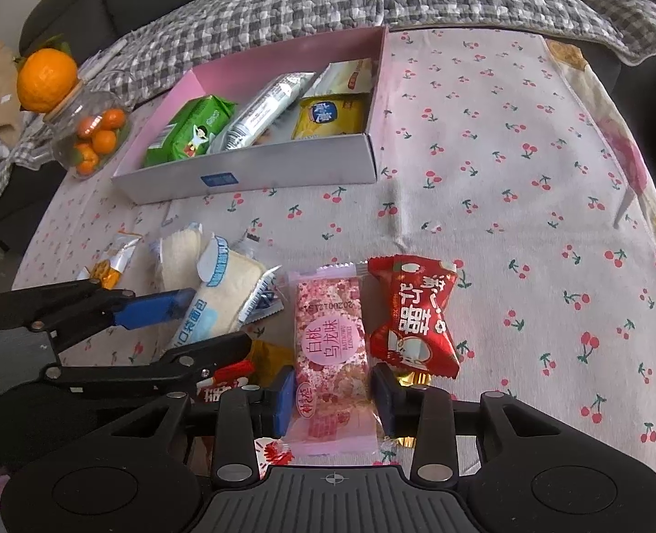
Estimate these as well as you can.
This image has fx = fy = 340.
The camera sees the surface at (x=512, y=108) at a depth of 24 centimetres.
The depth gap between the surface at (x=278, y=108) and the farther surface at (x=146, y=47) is 14 centimetres.
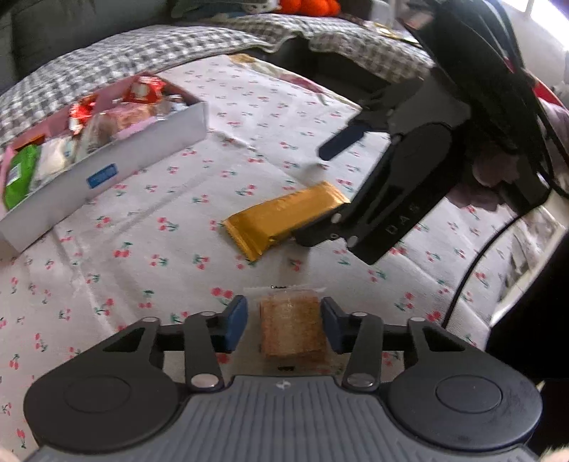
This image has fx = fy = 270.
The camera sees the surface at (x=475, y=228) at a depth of 22 centimetres.
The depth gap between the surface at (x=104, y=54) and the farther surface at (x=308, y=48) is 25 centimetres.
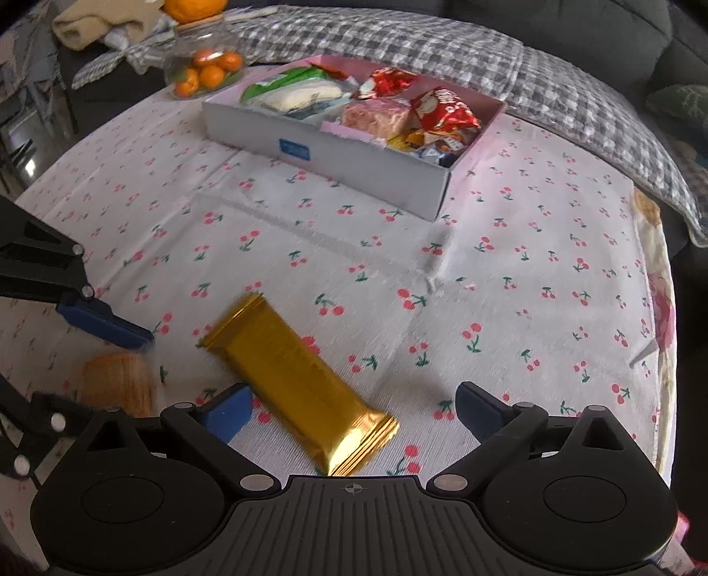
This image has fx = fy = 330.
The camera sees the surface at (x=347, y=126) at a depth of 21 centimetres.
